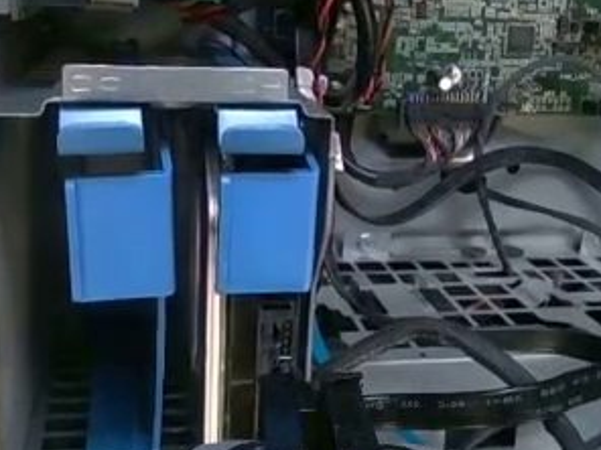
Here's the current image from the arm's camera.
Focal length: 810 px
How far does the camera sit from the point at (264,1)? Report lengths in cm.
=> That's 23.8 centimetres.
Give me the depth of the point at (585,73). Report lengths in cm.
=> Somewhere near 32.3 centimetres.
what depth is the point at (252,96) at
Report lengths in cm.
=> Somewhere near 15.7 centimetres.
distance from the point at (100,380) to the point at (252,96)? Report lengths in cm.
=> Around 14.4 centimetres.
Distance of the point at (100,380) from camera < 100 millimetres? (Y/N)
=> N.
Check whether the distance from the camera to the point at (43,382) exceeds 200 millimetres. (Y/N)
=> Y.
